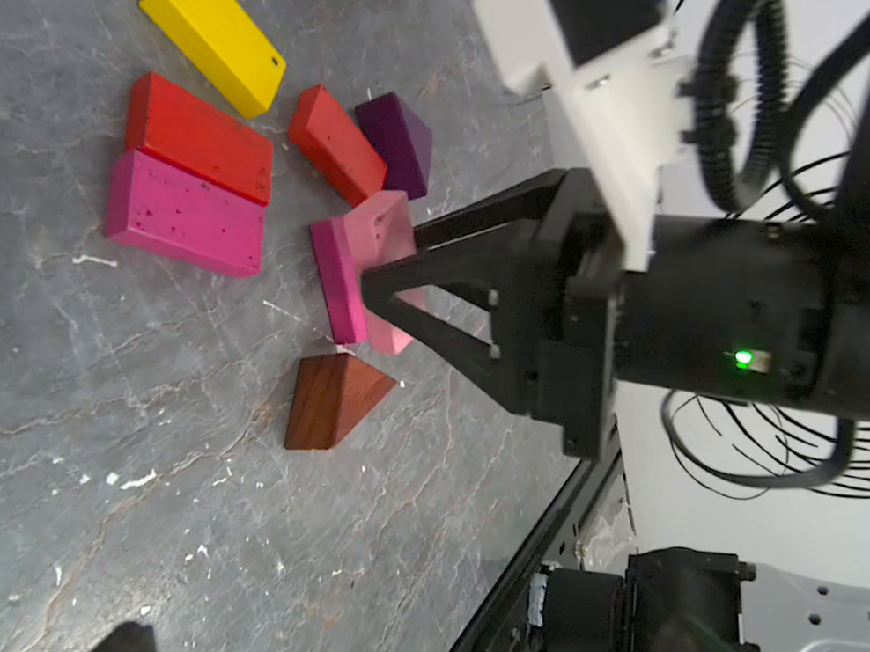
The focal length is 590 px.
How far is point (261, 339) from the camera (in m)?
0.26
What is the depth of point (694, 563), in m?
0.39
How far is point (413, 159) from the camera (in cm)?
34.0
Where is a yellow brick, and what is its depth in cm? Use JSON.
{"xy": [188, 2], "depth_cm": 23.4}
